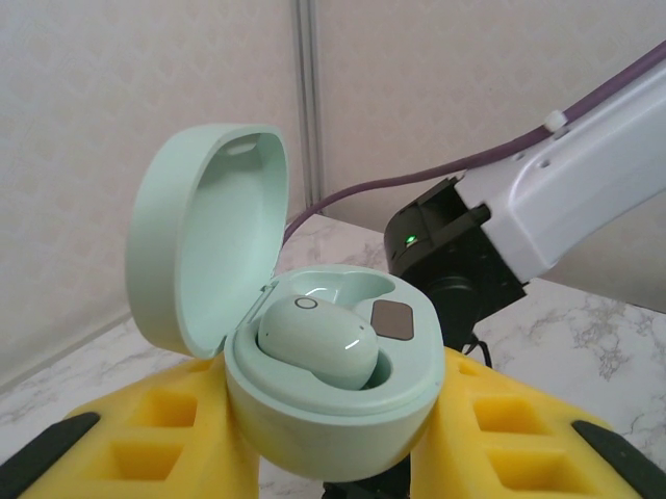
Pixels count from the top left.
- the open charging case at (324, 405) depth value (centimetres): 5.7
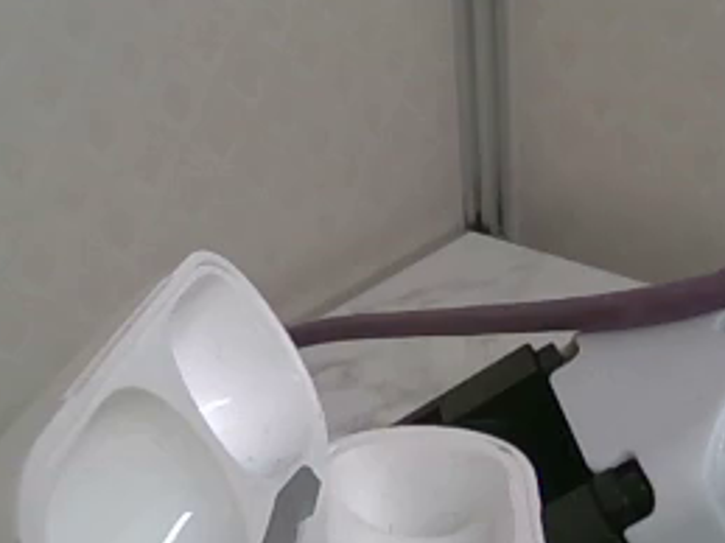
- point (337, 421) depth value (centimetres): 73.5
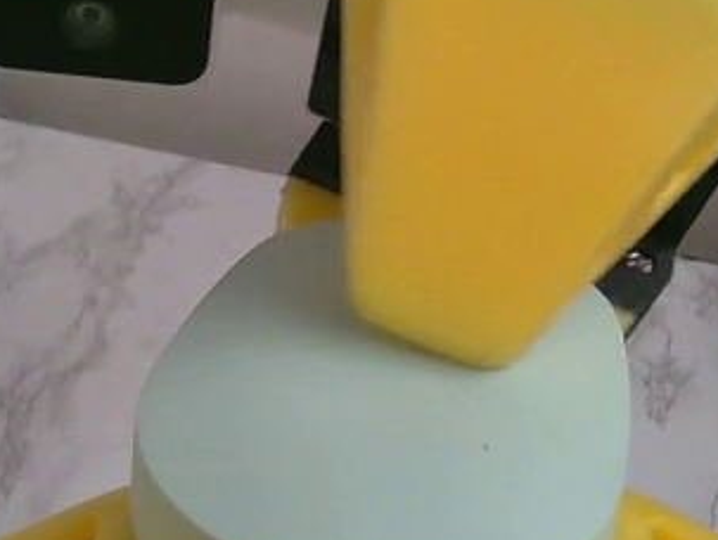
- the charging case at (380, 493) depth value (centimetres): 6.3
